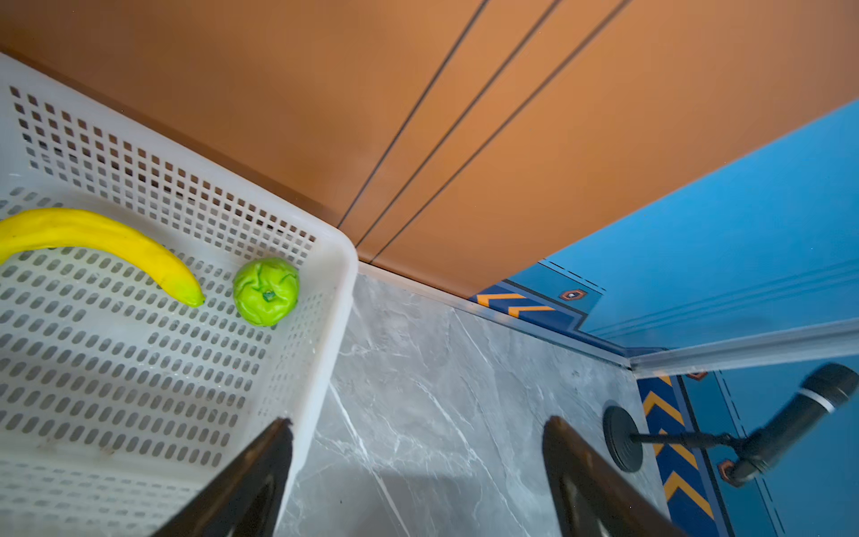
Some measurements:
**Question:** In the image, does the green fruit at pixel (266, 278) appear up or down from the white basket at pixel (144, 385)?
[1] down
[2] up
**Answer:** [2] up

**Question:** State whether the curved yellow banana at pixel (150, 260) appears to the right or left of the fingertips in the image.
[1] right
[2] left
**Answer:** [2] left

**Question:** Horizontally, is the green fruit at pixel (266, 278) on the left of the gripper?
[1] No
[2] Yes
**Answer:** [2] Yes

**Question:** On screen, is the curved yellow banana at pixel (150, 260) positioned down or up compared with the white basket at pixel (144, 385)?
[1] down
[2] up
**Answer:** [2] up

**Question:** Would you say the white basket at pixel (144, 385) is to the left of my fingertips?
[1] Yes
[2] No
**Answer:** [1] Yes

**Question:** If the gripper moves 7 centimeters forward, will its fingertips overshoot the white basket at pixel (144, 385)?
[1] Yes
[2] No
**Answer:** [2] No

